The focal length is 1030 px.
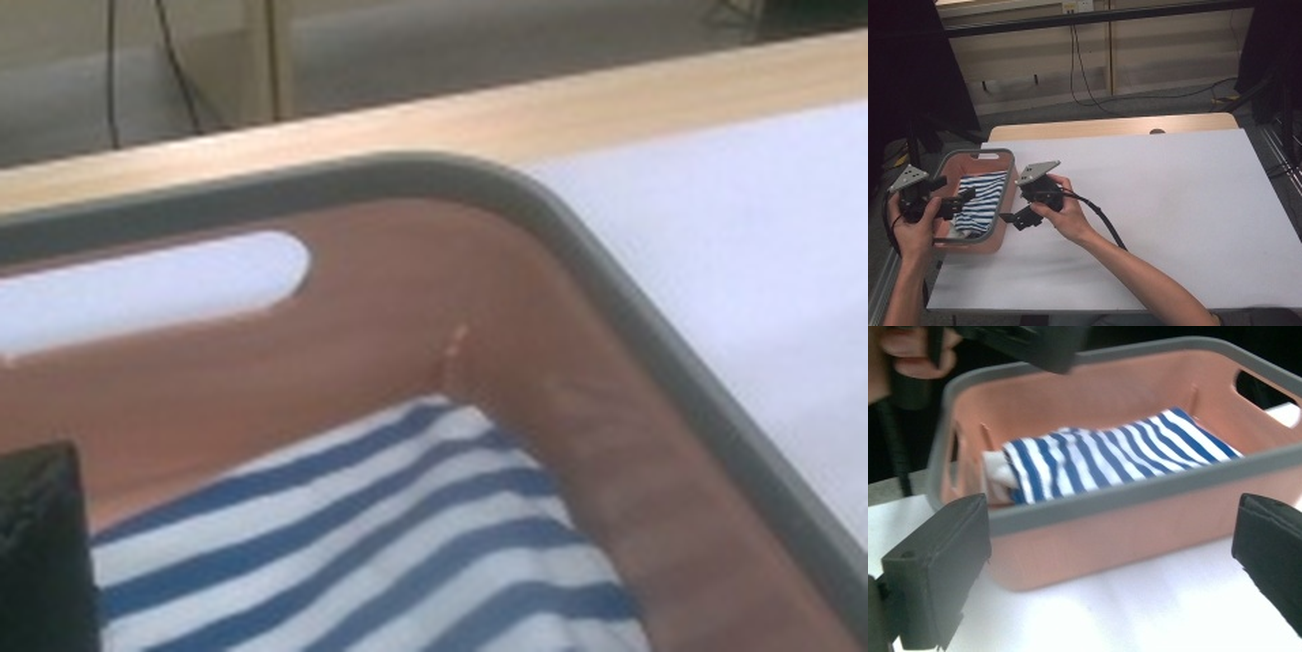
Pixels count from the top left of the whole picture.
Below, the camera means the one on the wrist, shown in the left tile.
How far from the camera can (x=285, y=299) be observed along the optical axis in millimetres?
268

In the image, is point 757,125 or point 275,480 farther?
point 757,125

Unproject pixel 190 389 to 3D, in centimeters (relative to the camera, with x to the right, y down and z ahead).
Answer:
(-6.4, 1.7, 27.1)

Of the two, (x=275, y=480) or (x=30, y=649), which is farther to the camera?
(x=275, y=480)

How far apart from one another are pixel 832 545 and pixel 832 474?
0.488 ft

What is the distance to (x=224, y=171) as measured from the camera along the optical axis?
1.500ft

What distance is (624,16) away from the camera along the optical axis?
2.160m

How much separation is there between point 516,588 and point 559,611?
0.034ft

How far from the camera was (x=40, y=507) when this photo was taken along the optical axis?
8.5 centimetres

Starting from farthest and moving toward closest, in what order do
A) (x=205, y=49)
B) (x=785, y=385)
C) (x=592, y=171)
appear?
1. (x=205, y=49)
2. (x=592, y=171)
3. (x=785, y=385)

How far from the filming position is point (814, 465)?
1.008 feet

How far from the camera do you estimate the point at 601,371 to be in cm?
22.7

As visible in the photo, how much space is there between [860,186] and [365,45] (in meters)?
1.651

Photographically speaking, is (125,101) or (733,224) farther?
(125,101)

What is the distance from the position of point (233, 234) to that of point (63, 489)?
0.164 metres

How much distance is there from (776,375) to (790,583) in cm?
17.3

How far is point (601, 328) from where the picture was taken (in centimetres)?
22.6

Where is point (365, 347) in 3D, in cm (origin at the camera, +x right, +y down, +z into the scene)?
(-1.8, 0.6, 27.9)

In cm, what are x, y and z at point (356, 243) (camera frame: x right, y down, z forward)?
(-2.0, -2.0, 26.3)

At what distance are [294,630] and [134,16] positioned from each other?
52.41 inches

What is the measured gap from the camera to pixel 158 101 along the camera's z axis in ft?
5.744

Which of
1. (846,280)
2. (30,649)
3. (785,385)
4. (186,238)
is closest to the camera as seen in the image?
(30,649)

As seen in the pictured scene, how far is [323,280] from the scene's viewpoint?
266mm
